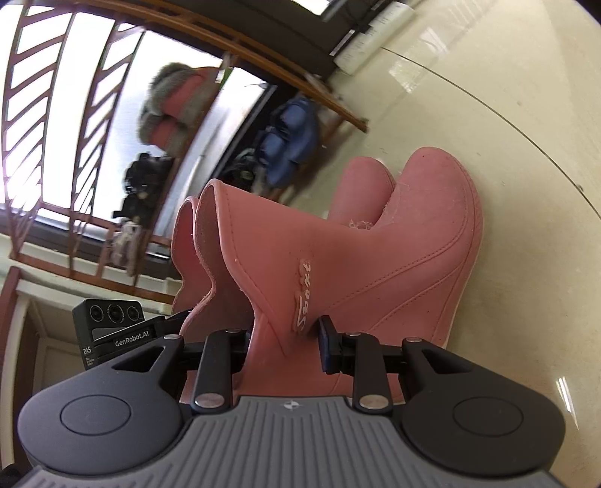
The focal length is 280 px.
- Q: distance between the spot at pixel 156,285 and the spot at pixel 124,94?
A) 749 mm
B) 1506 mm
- A)
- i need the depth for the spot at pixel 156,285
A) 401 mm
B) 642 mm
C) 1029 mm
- C)
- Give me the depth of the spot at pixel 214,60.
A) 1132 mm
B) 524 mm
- B)
